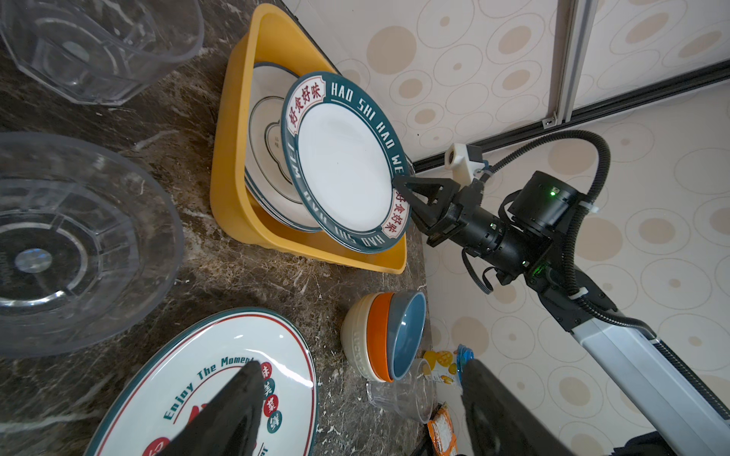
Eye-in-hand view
between the yellow bin at <275, 41> and the marble, the one farther from the fingertips is the yellow bin.
In image terms, the vertical direction the marble must move to reach the green-rimmed plate at <343, 151> is up.
The horizontal direction the marble must move in the image to reach the green-rimmed plate at <343, 151> is right.
toward the green-rimmed plate at <343, 151>, the camera-relative depth direction for the marble: farther
